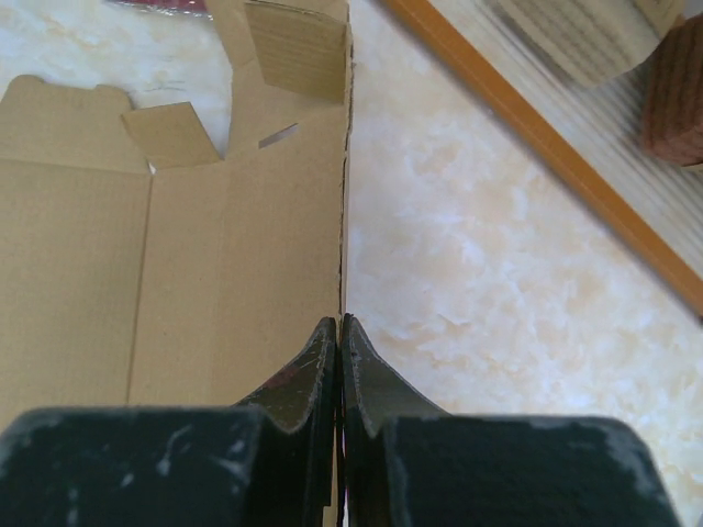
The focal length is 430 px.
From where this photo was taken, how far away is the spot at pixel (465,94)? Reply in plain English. It's roughly 32 cm from the lens.
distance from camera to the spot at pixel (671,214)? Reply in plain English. 37 cm or so.
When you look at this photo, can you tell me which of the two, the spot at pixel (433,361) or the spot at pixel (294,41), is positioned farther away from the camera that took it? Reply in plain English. The spot at pixel (433,361) lies farther out.
